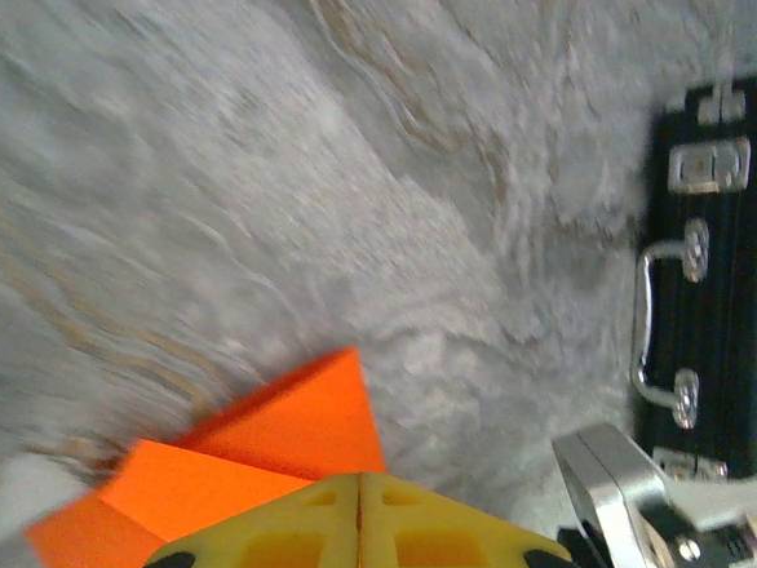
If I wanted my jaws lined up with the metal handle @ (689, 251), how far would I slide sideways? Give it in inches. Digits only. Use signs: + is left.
-8
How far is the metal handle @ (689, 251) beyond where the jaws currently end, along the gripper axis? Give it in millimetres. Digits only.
228
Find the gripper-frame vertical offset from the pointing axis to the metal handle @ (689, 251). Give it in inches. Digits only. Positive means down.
1
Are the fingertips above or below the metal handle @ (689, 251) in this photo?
below
